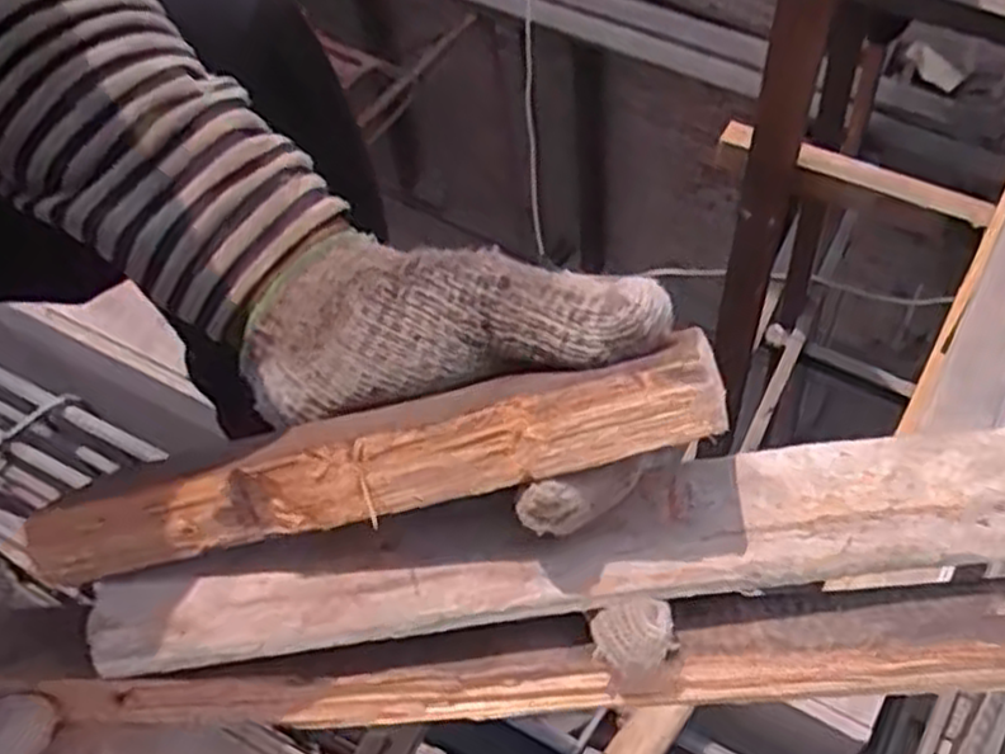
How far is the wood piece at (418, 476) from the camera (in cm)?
25.3
